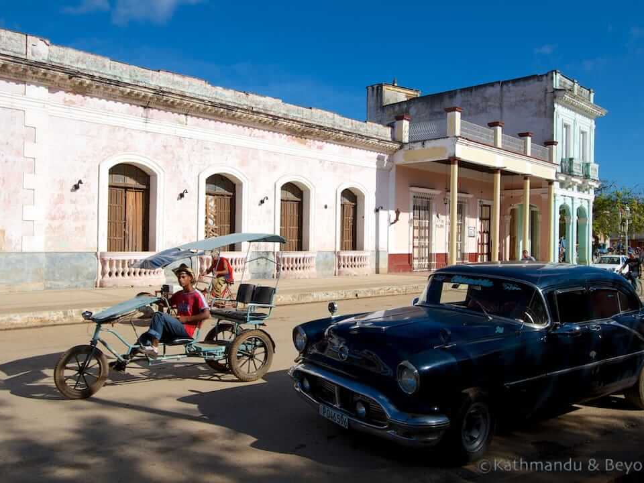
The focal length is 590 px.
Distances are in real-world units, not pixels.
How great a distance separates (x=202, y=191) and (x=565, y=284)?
42.1 feet

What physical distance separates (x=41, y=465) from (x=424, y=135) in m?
20.3

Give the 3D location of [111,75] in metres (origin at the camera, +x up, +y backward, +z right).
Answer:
(4.12, -14.46, -5.24)

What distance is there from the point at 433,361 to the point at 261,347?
3117mm

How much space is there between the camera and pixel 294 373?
494cm

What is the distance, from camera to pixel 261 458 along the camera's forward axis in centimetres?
427

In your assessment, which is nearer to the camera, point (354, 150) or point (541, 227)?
point (354, 150)

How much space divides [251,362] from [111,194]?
9.85m

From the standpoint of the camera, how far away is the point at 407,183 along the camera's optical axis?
77.3ft

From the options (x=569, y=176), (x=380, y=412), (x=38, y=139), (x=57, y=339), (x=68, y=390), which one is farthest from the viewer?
(x=569, y=176)

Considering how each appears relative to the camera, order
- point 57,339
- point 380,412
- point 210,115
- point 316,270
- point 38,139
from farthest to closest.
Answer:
point 316,270
point 210,115
point 38,139
point 57,339
point 380,412

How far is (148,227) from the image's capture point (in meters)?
15.8

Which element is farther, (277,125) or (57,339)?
(277,125)

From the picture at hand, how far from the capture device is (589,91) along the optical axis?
31.4 m

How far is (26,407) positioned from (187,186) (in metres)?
11.4

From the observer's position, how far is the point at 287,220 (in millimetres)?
19682

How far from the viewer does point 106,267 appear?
1438 centimetres

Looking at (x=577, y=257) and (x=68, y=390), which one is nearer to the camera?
(x=68, y=390)

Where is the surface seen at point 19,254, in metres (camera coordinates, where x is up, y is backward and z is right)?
(-0.29, -13.01, -6.79)

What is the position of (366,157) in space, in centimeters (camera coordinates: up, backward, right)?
(311, -2172, 164)

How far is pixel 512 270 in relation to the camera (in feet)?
17.4

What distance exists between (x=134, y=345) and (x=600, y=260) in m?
23.4

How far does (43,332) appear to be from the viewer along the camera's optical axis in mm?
9538
